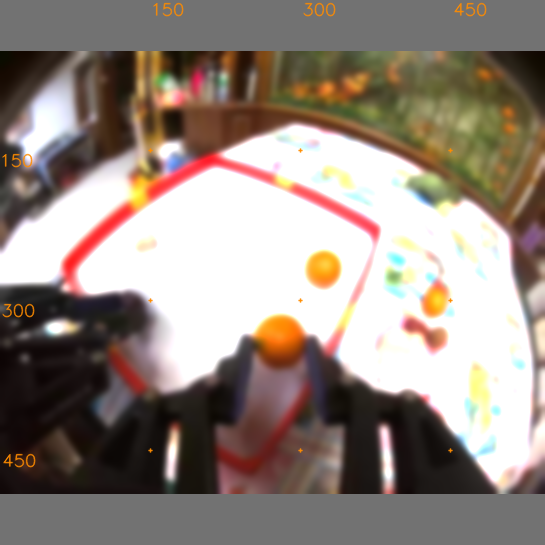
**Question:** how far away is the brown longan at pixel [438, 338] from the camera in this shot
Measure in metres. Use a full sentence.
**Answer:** The camera is separated from the brown longan at pixel [438, 338] by 0.152 metres.

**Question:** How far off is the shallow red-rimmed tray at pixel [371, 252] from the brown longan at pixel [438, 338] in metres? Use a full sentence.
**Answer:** The 3D distance between the brown longan at pixel [438, 338] and the shallow red-rimmed tray at pixel [371, 252] comes to 0.113 metres.

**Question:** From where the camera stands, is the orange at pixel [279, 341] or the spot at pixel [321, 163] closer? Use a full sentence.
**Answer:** Comparing how far the orange at pixel [279, 341] and the spot at pixel [321, 163] are from the camera, the nearer is the orange at pixel [279, 341].

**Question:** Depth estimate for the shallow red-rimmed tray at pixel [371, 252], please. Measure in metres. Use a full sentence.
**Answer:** The camera sees the shallow red-rimmed tray at pixel [371, 252] at a depth of 0.200 metres.

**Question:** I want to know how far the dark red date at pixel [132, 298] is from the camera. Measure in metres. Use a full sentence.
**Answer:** The camera sees the dark red date at pixel [132, 298] at a depth of 0.131 metres.

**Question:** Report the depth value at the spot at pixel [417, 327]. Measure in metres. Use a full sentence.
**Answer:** From where the picture was taken, the spot at pixel [417, 327] is about 0.158 metres away.

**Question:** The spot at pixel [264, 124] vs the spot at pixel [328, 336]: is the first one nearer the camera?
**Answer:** nope

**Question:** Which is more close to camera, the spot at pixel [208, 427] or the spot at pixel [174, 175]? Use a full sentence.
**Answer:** Comparing how far the spot at pixel [208, 427] and the spot at pixel [174, 175] are from the camera, the nearer is the spot at pixel [208, 427].

